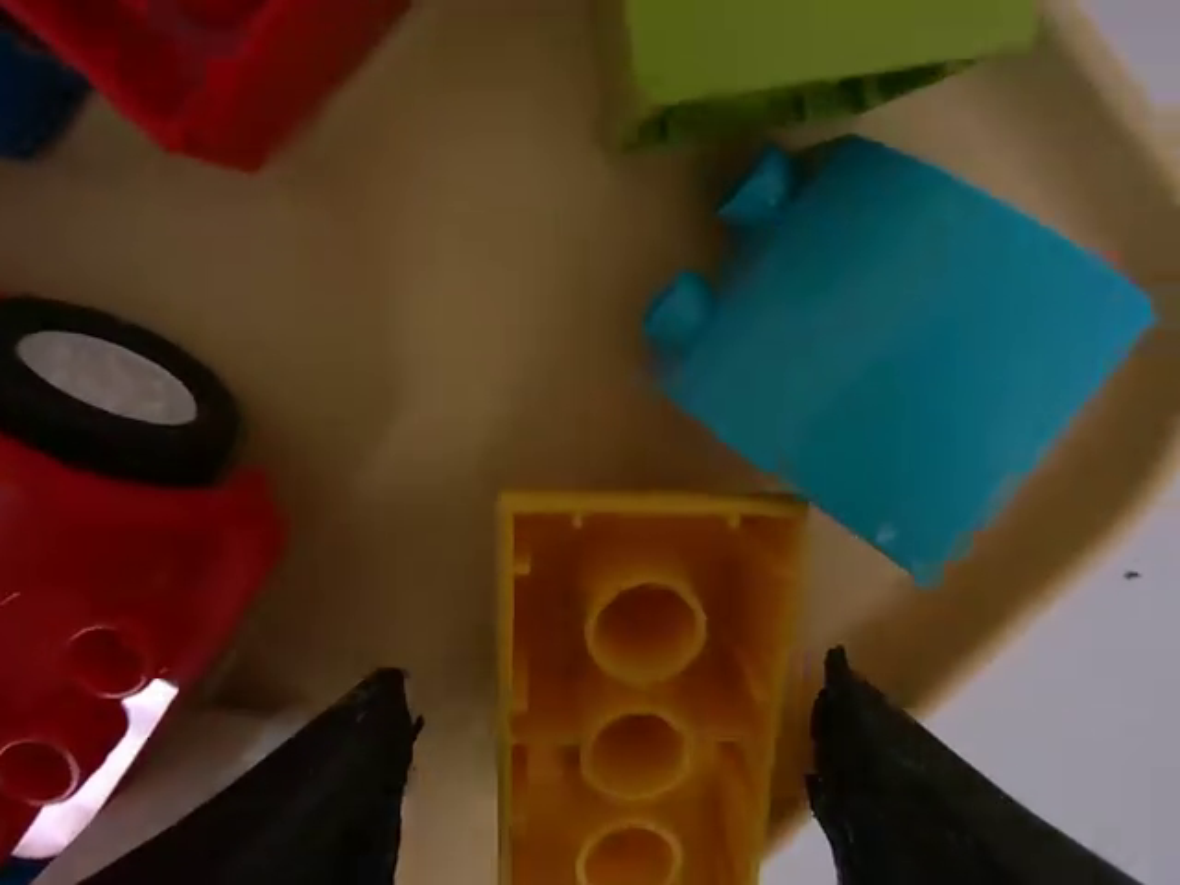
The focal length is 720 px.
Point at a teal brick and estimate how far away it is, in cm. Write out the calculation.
Pixel: (913, 340)
Edges: (719, 212), (1049, 448)
Span in the image = sqrt((1049 - 719)**2 + (448 - 212)**2) = 406 px
Actual span ~ 4.2 cm
Distance from the camera = focal length * actual span / span in the image = 720 * 4.2 / 406 = 7.4 cm
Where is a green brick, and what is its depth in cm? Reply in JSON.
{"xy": [812, 47], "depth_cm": 5.6}
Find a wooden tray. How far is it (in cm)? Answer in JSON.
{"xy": [424, 238], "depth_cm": 8.7}
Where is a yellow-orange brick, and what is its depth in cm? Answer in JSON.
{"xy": [635, 701], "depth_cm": 8.1}
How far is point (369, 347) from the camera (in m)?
0.090
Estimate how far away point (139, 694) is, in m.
0.077
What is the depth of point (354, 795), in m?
0.075
